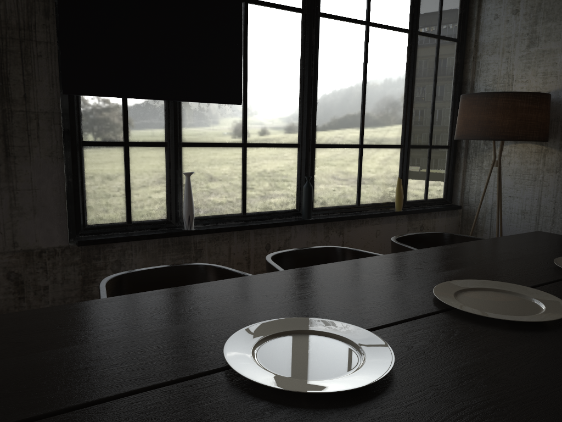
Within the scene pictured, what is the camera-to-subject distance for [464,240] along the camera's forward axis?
11.7ft

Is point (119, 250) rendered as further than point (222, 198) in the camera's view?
No

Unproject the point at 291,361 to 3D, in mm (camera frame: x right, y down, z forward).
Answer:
(32, 409, 1476)

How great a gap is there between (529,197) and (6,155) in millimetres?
4232

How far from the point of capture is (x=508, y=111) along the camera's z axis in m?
3.87

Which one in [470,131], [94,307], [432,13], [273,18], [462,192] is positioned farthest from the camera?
[462,192]

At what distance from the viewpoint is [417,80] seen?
15.1 feet

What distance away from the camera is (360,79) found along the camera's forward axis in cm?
423

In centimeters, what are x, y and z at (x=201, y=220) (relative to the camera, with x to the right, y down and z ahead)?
(-59, -5, 362)

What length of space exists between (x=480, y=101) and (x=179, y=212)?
259 centimetres

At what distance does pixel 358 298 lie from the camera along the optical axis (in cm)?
207

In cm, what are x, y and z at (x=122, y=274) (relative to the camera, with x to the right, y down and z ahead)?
(-78, 24, 240)

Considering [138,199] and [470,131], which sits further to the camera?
[470,131]

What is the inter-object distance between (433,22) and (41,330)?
4344 millimetres

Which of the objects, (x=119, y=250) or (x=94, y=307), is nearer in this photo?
(x=94, y=307)

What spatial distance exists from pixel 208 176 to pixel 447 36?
9.31 feet

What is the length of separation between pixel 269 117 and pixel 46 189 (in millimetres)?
1704

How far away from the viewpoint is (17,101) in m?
2.77

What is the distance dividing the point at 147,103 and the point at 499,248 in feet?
8.18

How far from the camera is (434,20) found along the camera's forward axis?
4.59 m

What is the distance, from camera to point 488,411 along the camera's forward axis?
1.24 metres

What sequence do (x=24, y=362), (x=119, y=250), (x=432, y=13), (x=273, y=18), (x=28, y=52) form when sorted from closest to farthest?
(x=24, y=362) < (x=28, y=52) < (x=119, y=250) < (x=273, y=18) < (x=432, y=13)

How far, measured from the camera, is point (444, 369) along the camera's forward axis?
1.45 metres
